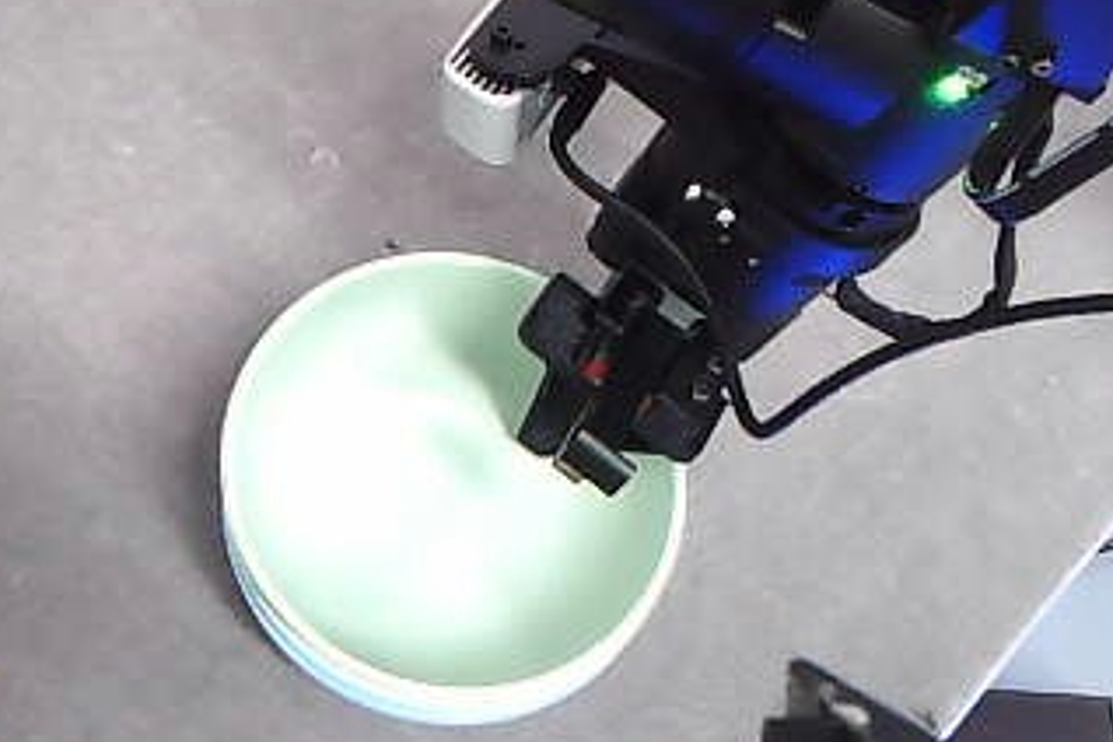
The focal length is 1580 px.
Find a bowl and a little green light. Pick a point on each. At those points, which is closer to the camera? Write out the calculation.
Bowl: pixel (418, 558), depth: about 51.2 cm
Little green light: pixel (953, 85), depth: about 34.4 cm
Comparison: 34.4 < 51.2
Closer to the camera: little green light
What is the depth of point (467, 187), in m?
0.610
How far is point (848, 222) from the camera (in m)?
0.388
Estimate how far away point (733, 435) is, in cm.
57.1
